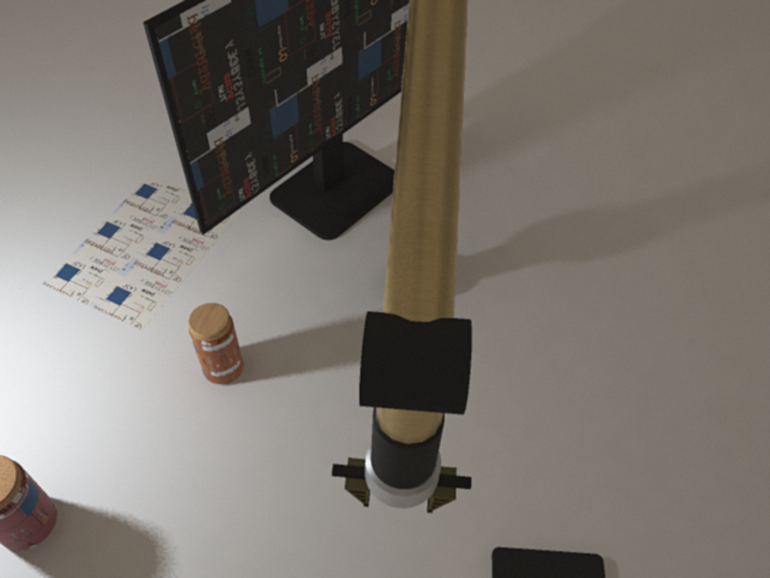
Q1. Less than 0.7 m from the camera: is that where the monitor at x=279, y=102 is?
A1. no

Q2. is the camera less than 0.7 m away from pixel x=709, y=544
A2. no

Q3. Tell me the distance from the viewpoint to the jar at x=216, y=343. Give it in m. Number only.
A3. 1.06

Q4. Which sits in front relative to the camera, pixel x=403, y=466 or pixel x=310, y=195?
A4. pixel x=403, y=466

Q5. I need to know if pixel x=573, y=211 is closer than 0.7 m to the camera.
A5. no

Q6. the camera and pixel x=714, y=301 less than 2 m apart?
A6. yes

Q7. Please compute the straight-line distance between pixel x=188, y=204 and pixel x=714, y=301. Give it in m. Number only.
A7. 0.96

